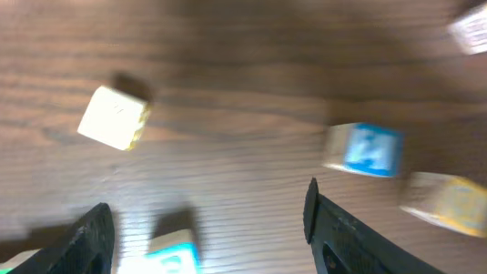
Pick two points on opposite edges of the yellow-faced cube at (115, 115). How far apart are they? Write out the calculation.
True size ≈ 3.1 cm
Endpoints: (105, 142), (124, 93)
Apparent size = √((124 − 105)² + (142 − 93)²) = 53 px
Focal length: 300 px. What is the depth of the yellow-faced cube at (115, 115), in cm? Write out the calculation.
Distance from the camera = focal length × true size / apparent size = 300 × 3.1 / 53 = 17.5 cm
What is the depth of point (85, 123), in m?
0.17
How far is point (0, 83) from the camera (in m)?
0.20
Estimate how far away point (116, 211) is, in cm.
20.0
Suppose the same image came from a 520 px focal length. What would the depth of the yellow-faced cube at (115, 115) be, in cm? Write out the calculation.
Distance from the camera = focal length × true size / apparent size = 520 × 3.1 / 53 = 30.4 cm
